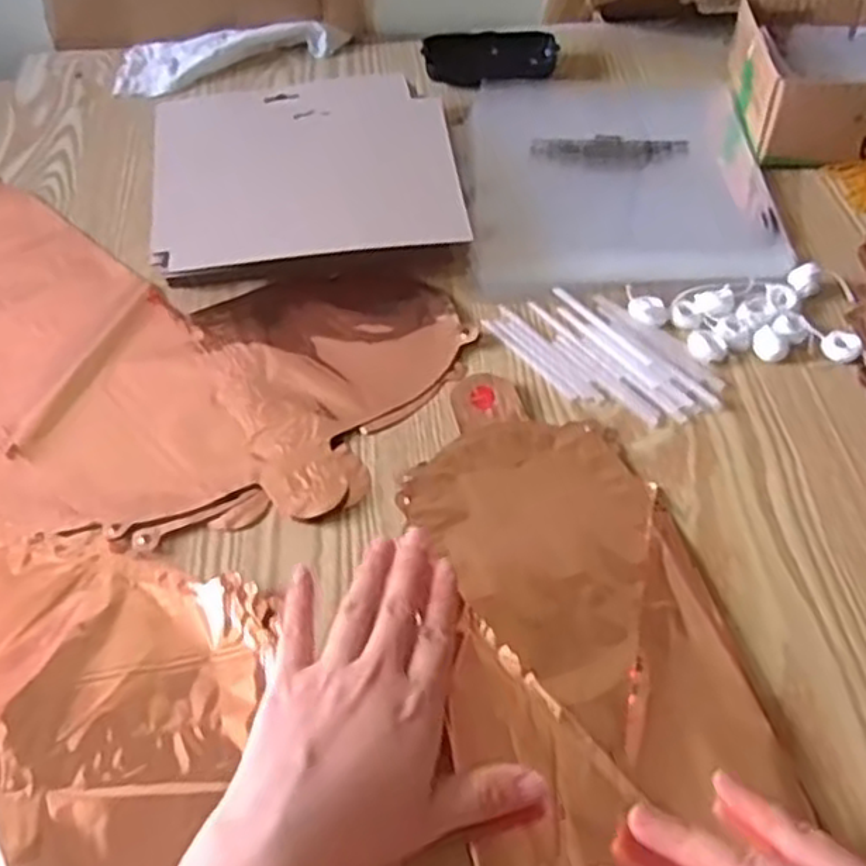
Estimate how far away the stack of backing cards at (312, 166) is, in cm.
62.9
